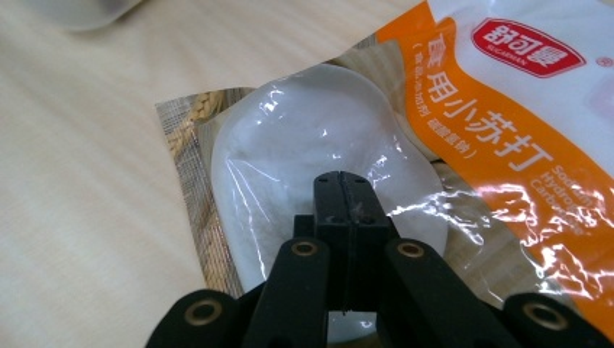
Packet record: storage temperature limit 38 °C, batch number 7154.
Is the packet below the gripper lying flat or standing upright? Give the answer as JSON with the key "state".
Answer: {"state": "lying flat"}
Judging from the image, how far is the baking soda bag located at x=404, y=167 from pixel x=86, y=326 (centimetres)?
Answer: The distance of the baking soda bag located at x=404, y=167 from pixel x=86, y=326 is about 13.1 centimeters.
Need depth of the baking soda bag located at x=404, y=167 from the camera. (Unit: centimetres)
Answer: The picture puts the baking soda bag located at x=404, y=167 at a depth of 12.4 centimeters.
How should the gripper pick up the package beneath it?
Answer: Pinch it gently but firmly, so the slippery plastic neither tears nor slides out.
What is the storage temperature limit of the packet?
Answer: 38 °C
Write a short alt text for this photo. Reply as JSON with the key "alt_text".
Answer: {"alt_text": "A black gripper held over a shiny plastic packet with orange and white printing, lying on a pale surface."}
